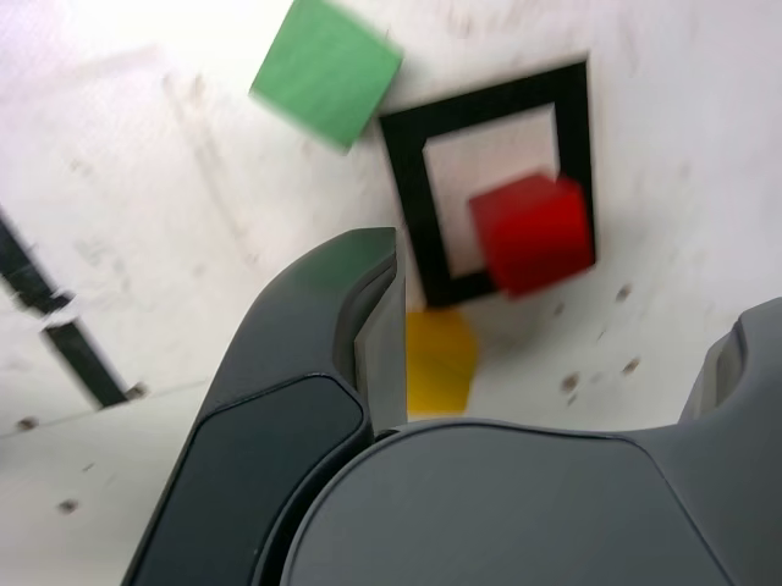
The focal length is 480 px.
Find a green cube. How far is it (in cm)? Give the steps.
Pixel: (326, 72)
Opposite edges: (274, 40), (379, 100)
Size in pixels = √((379 − 274)² + (100 − 40)²) = 121 px
Real size ≈ 3.9 cm
Depth = focal length × real size / size in pixels = 480 × 3.9 / 121 = 15.5 cm
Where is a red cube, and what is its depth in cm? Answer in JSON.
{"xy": [533, 226], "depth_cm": 18.8}
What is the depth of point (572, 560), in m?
0.049
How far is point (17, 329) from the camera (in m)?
0.227
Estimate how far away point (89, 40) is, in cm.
17.7
